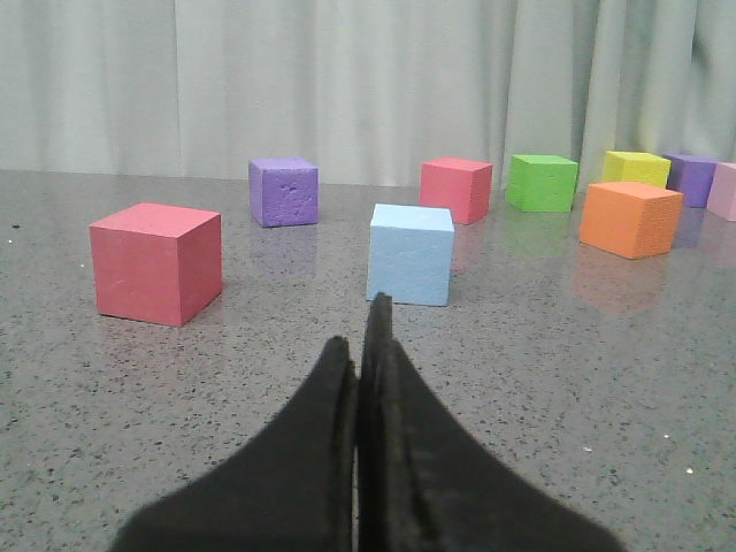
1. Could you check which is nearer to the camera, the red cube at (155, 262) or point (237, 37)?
The red cube at (155, 262).
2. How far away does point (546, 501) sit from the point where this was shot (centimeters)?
Approx. 6.5 centimeters.
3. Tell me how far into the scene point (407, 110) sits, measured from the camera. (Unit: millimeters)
Approx. 761 millimeters.
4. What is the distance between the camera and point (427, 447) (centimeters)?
Approx. 7.6 centimeters.
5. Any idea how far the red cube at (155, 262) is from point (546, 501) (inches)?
Approx. 12.7 inches.
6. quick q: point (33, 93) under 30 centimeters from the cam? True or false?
False.
